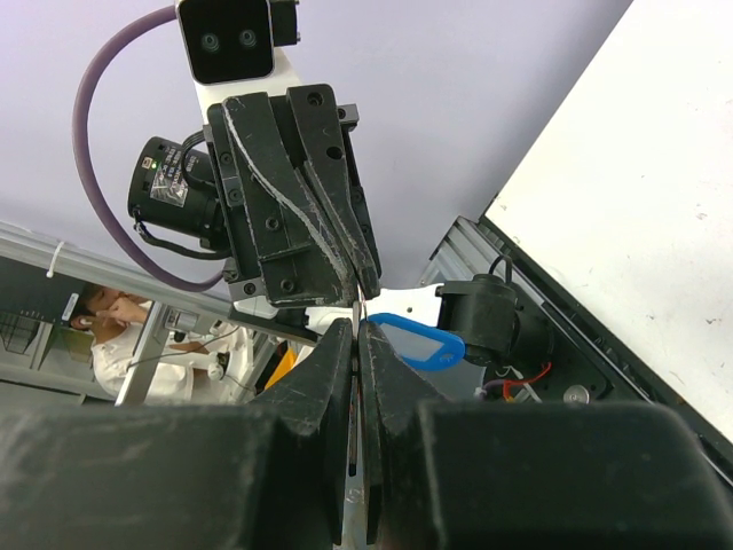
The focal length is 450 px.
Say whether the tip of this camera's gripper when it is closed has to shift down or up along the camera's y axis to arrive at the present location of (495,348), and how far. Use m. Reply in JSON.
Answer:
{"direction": "down", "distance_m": 0.055}

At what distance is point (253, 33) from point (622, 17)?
596 mm

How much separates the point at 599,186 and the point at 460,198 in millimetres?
242

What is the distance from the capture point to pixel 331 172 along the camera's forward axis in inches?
7.62

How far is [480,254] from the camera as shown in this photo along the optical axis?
68.3 cm

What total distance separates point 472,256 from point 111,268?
0.528 m

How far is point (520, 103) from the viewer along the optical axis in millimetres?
681

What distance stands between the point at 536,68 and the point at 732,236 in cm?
38.4

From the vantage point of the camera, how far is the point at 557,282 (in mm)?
546

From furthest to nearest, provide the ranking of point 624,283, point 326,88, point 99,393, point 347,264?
point 99,393 → point 624,283 → point 326,88 → point 347,264

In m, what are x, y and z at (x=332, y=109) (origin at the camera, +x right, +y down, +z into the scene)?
(-0.015, -0.078, 0.213)

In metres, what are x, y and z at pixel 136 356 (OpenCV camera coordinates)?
(-0.415, 0.153, 0.819)

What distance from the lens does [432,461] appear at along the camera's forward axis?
3.4cm

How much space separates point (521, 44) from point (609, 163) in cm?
23.1

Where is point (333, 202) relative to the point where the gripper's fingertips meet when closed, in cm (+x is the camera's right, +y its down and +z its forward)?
(-0.9, -4.7, 3.1)

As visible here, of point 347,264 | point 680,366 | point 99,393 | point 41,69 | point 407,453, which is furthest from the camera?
point 99,393

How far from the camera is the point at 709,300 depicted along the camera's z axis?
0.394 m

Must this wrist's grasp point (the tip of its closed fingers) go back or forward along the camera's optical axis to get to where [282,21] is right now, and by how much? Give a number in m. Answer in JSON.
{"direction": "forward", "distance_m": 0.074}

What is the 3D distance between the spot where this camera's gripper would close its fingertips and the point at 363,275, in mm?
19

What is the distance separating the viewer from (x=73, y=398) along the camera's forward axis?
8.651 ft

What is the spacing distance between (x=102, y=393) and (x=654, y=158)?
117.89 inches

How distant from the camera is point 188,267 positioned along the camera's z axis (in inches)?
26.76

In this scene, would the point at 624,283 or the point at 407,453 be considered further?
the point at 624,283

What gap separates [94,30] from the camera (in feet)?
1.656

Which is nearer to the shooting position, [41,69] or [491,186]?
[41,69]

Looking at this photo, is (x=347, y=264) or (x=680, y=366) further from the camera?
(x=680, y=366)

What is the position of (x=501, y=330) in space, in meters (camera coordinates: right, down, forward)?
(0.135, 0.056, 0.443)
